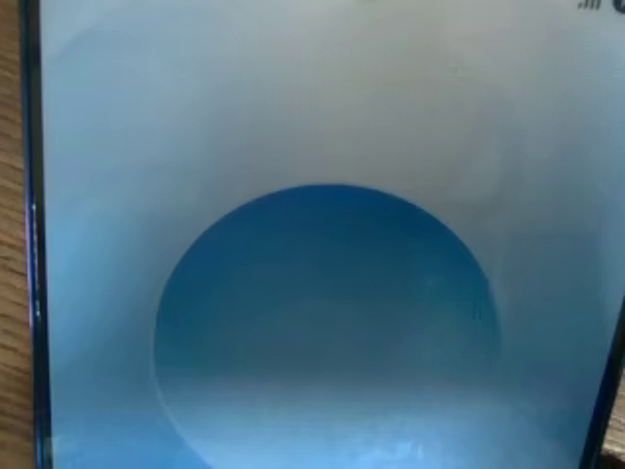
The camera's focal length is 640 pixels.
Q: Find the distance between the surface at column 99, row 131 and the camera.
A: I'd estimate 7.5 centimeters.
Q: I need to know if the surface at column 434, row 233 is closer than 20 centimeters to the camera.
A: Yes
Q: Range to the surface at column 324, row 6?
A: That's 7.3 centimeters.
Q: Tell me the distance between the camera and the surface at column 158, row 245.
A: I'd say 7.9 centimeters.
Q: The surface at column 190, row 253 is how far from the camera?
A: I'd estimate 8.0 centimeters.
